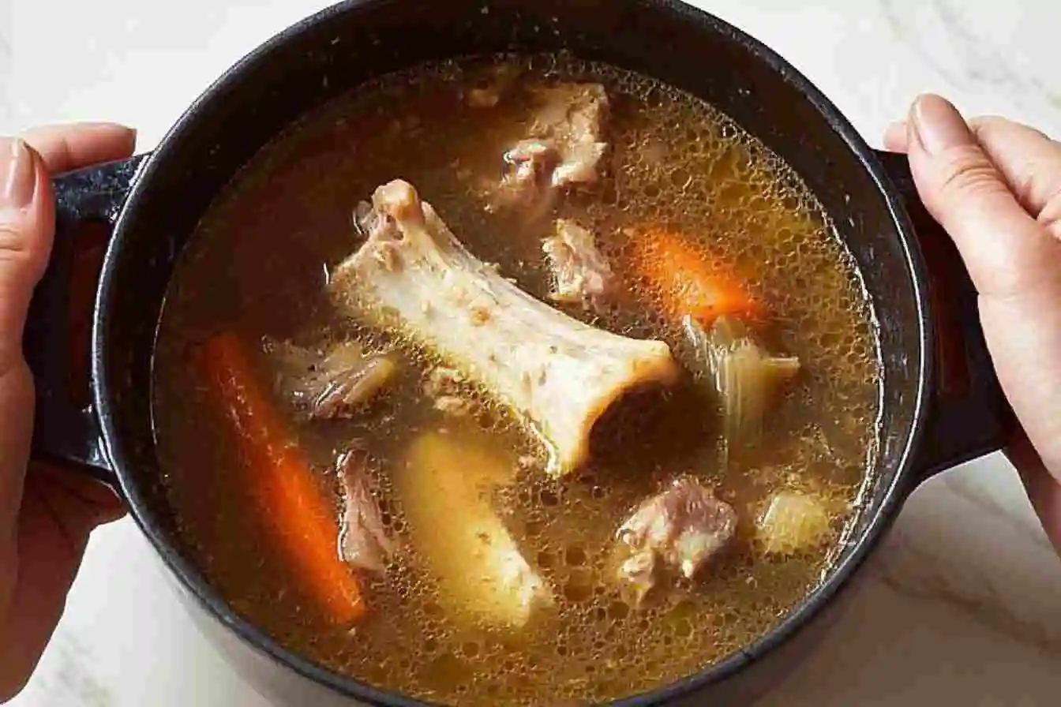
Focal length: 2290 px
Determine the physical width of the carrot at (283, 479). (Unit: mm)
18 mm
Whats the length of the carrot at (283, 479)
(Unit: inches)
3.7 in
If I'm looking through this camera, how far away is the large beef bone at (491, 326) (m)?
0.695 m
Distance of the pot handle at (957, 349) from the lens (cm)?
68.0 cm
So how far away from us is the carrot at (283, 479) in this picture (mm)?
686 mm
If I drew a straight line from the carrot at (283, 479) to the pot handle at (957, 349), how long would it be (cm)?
20.4 cm
